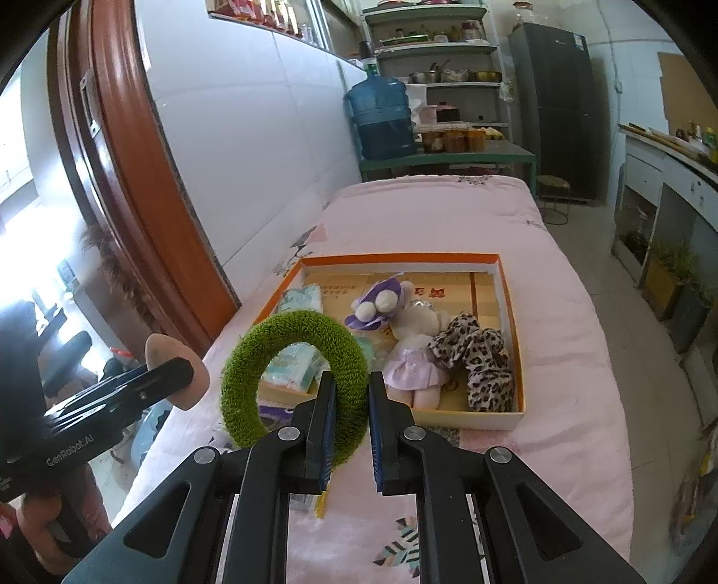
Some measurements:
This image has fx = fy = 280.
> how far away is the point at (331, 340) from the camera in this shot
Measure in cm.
about 11.5 centimeters
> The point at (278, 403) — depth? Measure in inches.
about 10.7 inches
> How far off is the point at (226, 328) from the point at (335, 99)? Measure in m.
about 0.978 meters
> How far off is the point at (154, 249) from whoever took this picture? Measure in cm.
about 29.5 centimeters
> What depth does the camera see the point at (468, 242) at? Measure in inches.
about 16.9 inches
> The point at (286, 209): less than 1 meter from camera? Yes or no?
yes
